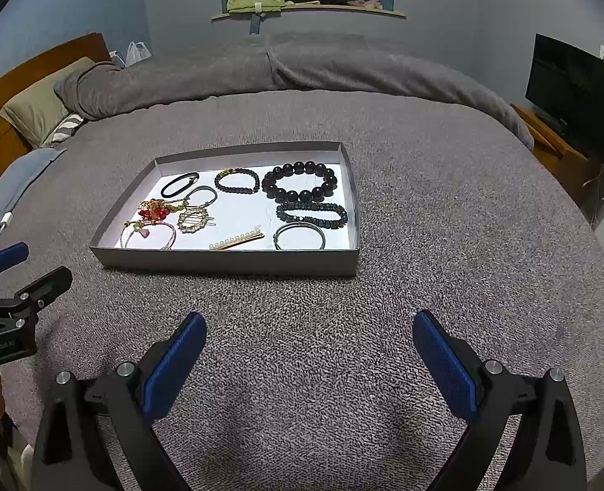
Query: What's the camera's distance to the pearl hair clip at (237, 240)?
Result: Maybe 25.8 cm.
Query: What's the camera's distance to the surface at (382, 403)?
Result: Maybe 15.0 cm.
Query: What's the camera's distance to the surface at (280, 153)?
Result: Maybe 33.8 cm.
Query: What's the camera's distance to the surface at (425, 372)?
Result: Maybe 15.7 cm.
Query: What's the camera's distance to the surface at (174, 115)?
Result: Maybe 58.4 cm.
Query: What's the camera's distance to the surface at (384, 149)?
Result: Maybe 37.1 cm.
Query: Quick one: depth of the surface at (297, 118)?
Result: Somewhere near 47.5 cm.
